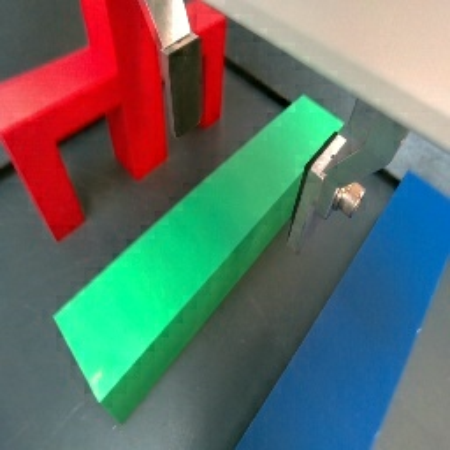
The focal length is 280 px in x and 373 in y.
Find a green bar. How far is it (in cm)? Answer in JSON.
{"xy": [125, 329], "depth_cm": 11.8}
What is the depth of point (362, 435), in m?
0.104
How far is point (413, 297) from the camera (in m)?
0.134
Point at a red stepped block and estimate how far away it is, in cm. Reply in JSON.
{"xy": [118, 78], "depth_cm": 16.0}
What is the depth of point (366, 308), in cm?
12.9
